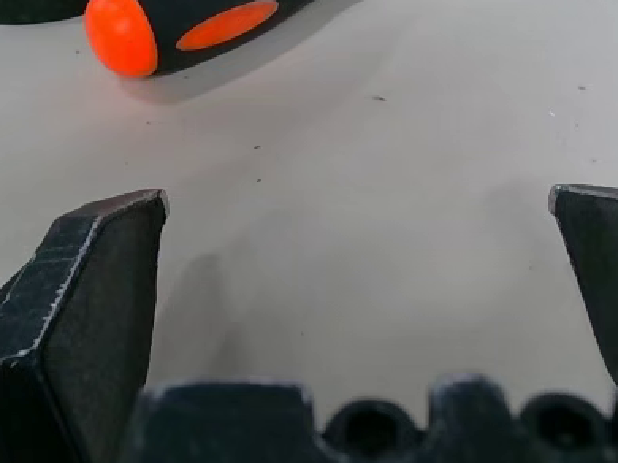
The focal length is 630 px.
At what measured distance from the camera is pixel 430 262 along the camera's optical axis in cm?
11.8

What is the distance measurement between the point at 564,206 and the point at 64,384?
7.7 cm

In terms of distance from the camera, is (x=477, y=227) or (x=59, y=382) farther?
(x=477, y=227)

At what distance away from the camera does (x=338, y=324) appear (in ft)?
0.358

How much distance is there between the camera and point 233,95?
0.500 feet

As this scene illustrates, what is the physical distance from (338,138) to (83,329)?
8.7 cm

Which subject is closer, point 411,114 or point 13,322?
point 13,322

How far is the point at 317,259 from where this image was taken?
0.389 feet

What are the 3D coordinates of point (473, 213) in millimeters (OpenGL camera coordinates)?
(33, 4, -126)

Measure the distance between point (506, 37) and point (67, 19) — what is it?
123 millimetres

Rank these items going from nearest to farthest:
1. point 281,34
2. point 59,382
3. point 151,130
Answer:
point 59,382, point 151,130, point 281,34

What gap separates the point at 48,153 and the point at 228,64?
2.01 inches

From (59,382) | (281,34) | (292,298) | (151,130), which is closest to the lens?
(59,382)

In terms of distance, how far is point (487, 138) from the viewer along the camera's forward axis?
0.143 meters

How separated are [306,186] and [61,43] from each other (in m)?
0.084

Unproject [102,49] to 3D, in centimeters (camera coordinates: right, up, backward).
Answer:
(-5.1, 4.5, -15.1)

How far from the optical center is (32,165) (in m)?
0.134

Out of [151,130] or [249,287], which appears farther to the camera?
[151,130]

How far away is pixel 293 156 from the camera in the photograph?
0.138m

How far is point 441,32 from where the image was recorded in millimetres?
172

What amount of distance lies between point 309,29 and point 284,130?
44 mm

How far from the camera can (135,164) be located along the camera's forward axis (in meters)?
0.136

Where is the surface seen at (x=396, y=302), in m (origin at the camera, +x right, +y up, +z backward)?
(0.016, -0.012, -0.112)
